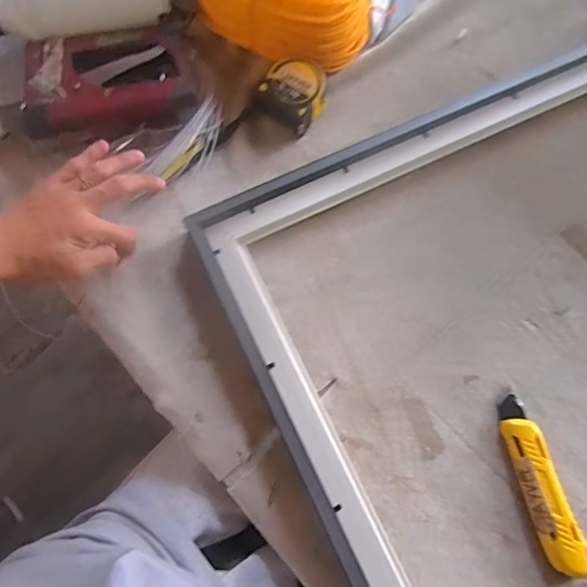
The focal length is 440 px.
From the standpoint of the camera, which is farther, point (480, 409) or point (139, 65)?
point (139, 65)

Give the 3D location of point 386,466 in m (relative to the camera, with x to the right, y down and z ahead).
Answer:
(0.084, 0.154, 0.390)

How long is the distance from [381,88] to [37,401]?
1074 mm

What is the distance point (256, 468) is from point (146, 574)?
11.2cm

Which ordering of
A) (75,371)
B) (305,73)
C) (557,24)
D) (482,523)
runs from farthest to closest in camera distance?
1. (75,371)
2. (557,24)
3. (305,73)
4. (482,523)

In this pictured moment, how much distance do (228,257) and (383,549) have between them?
0.942ft

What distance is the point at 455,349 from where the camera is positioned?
1.377 ft

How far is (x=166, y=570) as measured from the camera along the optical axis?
333mm

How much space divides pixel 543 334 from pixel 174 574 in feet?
1.271

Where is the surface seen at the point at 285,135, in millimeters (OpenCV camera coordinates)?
(-9, -170, 470)

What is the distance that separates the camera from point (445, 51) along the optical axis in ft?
1.679

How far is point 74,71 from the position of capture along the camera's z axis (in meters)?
0.447

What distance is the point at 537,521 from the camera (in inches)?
14.57

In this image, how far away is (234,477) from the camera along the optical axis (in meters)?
0.382

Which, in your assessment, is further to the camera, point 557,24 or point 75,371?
point 75,371

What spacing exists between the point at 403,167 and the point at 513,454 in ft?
0.971

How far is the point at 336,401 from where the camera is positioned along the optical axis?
1.323 ft

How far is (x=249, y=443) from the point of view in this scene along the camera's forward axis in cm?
38.7

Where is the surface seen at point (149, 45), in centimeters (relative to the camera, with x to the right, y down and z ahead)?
(-15.3, -26.5, 46.5)

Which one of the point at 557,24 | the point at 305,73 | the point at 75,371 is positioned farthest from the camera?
the point at 75,371

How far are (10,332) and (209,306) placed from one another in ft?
3.301

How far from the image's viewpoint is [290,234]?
444 mm
